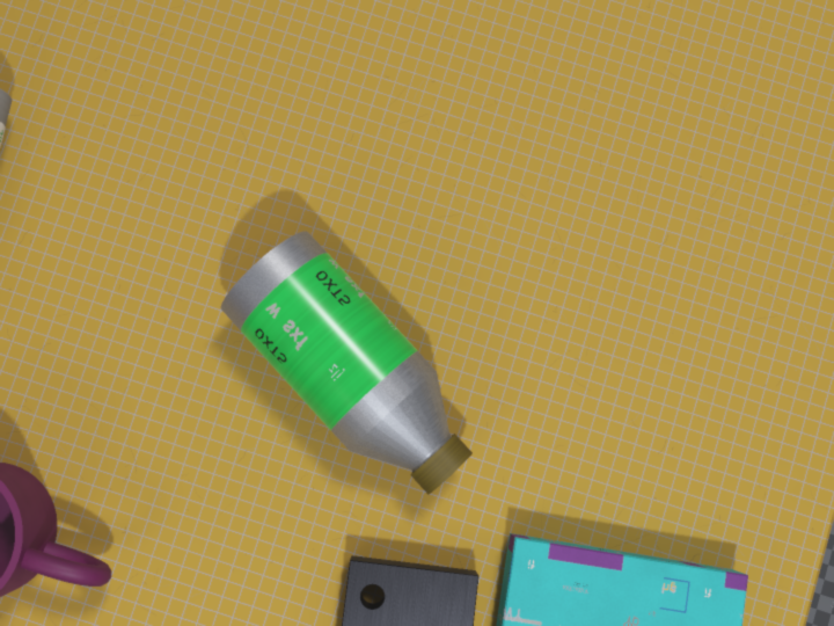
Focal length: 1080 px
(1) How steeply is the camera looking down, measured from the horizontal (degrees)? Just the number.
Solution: 83
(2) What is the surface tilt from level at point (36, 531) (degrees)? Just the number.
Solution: 88
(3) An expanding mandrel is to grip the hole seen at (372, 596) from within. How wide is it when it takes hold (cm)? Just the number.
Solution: 1.2
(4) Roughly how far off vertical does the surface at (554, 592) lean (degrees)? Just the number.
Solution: 90
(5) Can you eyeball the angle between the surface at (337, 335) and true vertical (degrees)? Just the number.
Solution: 82
